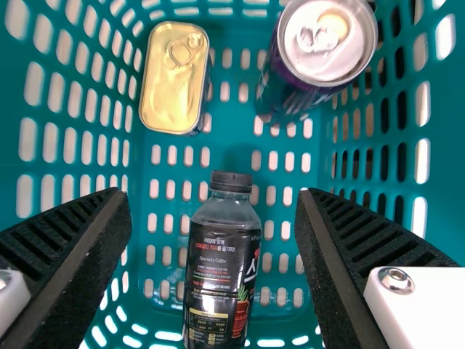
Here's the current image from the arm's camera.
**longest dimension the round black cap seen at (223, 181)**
~3.8 cm

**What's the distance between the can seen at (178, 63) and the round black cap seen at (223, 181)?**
~11.7 cm

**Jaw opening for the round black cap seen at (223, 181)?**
~1.7 cm

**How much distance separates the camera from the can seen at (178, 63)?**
~26.2 cm

